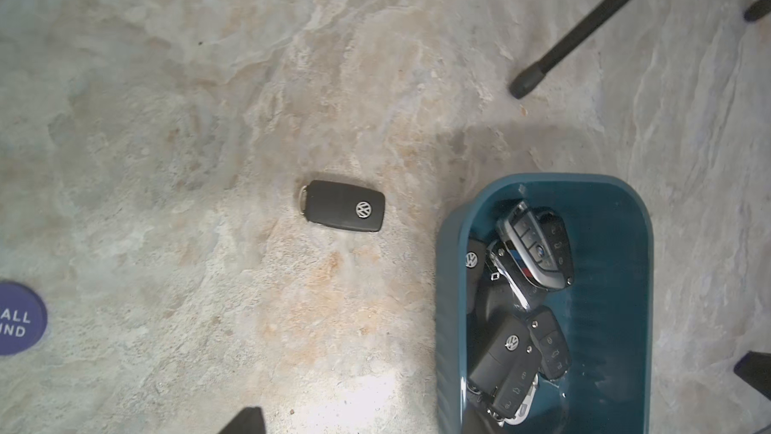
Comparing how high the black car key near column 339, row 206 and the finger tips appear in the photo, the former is higher.
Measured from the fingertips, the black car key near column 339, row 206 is 15.3 cm away.
